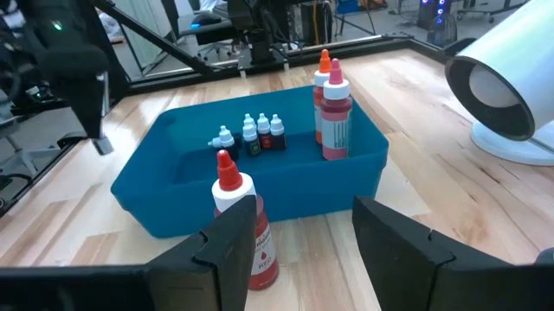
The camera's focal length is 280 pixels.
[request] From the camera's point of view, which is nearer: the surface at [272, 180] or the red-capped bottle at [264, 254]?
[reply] red-capped bottle at [264, 254]
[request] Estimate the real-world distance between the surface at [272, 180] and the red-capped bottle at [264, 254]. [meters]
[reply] 0.065
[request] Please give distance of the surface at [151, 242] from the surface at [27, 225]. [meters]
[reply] 0.179
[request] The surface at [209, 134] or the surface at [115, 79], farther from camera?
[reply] surface at [115, 79]
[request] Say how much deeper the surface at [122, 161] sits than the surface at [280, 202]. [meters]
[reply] 0.165
